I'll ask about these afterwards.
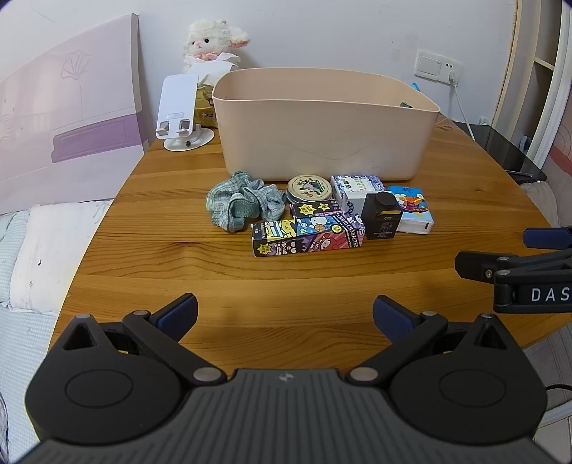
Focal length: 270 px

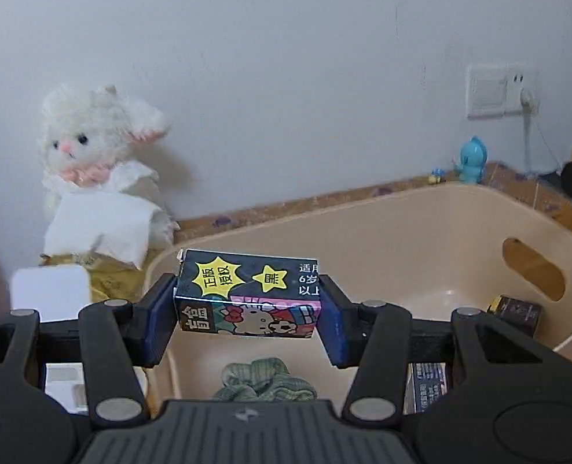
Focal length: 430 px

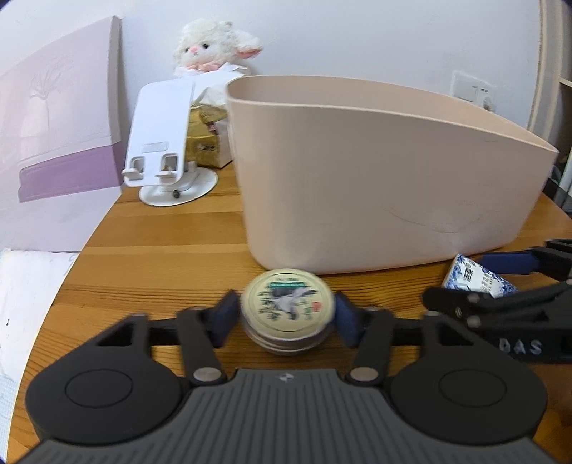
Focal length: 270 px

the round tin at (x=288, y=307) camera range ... 136 mm
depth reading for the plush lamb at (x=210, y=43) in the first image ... 467 mm
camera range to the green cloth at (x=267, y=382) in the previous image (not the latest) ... 309 mm
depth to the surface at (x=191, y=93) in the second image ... 528 mm
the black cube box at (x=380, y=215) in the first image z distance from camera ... 253 mm
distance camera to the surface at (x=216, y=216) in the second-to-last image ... 609 mm
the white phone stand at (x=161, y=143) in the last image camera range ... 227 mm
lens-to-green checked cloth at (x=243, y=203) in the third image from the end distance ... 264 mm
